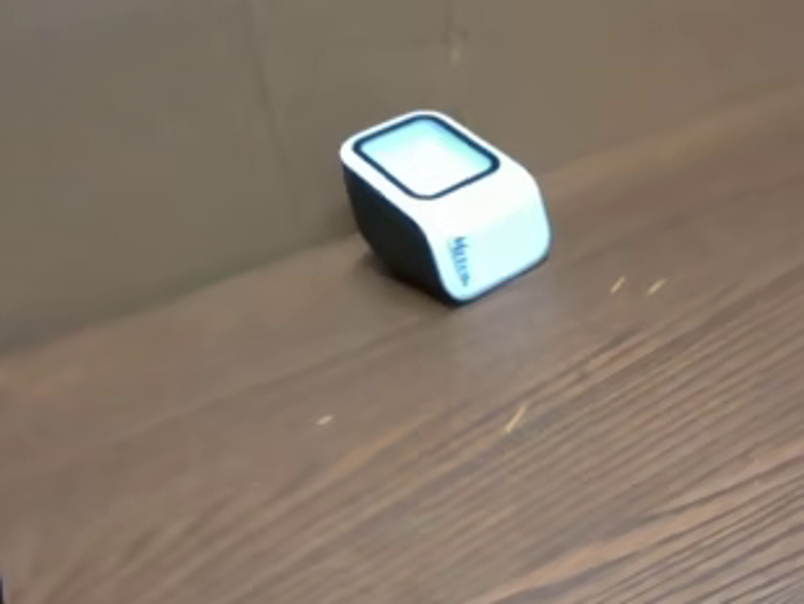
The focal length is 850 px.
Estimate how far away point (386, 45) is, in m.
0.628
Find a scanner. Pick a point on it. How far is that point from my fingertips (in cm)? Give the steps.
Where the fingertips would meet: at (421, 588), depth ≈ 9.5 cm
Scanner: at (446, 209), depth ≈ 51.4 cm
Ahead = object depth − fingertip depth = 51.4 − 9.5 = 41.9 cm
Right of the fingertips ≈ 1.1 cm
Down from the fingertips ≈ -8.2 cm
Distance = √(ahead² + right² + down²) = √(41.9² + 1.1² + (-8.2)²) = 42.7 cm
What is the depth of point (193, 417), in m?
0.474
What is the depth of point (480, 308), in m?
0.520
